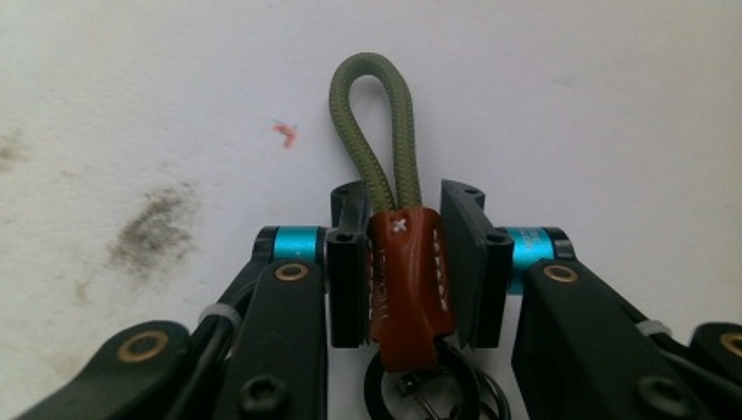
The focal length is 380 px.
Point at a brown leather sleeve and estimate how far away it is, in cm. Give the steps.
Position in the image: (398, 254)
Edge pixels: (412, 207), (412, 370)
Apparent span = 370 - 207 = 163 px
True span ≈ 3.8 cm
Distance = focal length * true span / apparent span = 380 * 3.8 / 163 = 8.9 cm
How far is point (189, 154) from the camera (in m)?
0.136
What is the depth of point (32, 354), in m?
0.108
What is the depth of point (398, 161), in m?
0.106
